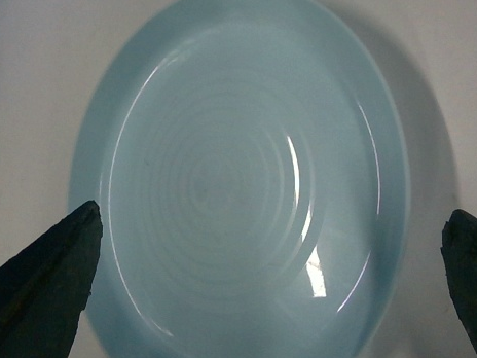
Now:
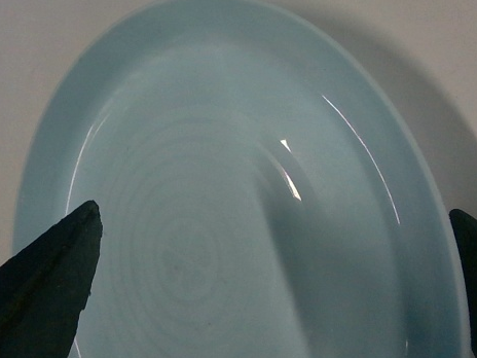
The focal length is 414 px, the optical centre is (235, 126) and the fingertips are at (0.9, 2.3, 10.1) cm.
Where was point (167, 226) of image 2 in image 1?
[201, 160]
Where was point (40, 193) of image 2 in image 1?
[98, 129]
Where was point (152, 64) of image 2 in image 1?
[204, 34]
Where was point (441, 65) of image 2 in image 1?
[420, 51]
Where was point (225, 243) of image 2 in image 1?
[246, 174]
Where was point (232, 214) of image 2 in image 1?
[255, 153]
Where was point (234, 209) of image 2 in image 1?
[257, 149]
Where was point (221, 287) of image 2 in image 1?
[239, 207]
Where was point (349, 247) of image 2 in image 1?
[339, 183]
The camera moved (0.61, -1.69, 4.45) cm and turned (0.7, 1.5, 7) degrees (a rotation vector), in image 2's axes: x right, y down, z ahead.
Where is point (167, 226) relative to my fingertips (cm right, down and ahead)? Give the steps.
Same point in image 1: (201, 160)
Lens distortion: small
Without the rotation = (201, 160) rotated by (-0.7, -1.5, -7) degrees = (195, 170)
Parallax in y = 170 − 226 = -56 px
Pixels from centre = 170 − 126 = 44 px
Depth = (focal length × move down − pixels from centre × move ahead) / parallax = (414 × (-1.69) − 44 × 4.45) / (-56) = (-699.66 − 195.8) / (-56) = -895.46 / (-56) = 16.0 cm
Right of the camera = (x − centre x) × depth / focal length = (167 − 235) × 16.0 / 414 = -2.6 cm
Down from the camera = (y − centre y) × depth / focal length = (226 − 126) × 16.0 / 414 = 3.9 cm
Offset = (right, down, depth) − fingertips = (-2.6, 3.9, 16.0) − (0.9, 2.3, 10.1) = (-3.5, 1.6, 5.9) cm
Between the fingers? no
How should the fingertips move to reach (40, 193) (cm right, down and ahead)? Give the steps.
Same point in image 1: (98, 129)
Lens distortion: small
Without the rotation = (98, 129) rotated by (-0.7, -1.5, -7) degrees = (88, 152)
Parallax in x = 88 − 40 = 48 px
Pixels from centre = 88 − 235 = -147 px
Depth = (focal length × move right − pixels from centre × move ahead) / parallax = (414 × 0.61 − (-147) × 4.45) / 48 = (252.54 − (-654.15)) / 48 = 906.69 / 48 = 18.9 cm
Right of the camera = (x − centre x) × depth / focal length = (40 − 235) × 18.9 / 414 = -8.9 cm
Down from the camera = (y − centre y) × depth / focal length = (193 − 126) × 18.9 / 414 = 3.1 cm
Offset = (right, down, depth) − fingertips = (-8.9, 3.1, 18.9) − (0.9, 2.3, 10.1) = (-9.8, 0.8, 8.8) cm
Between the fingers? no
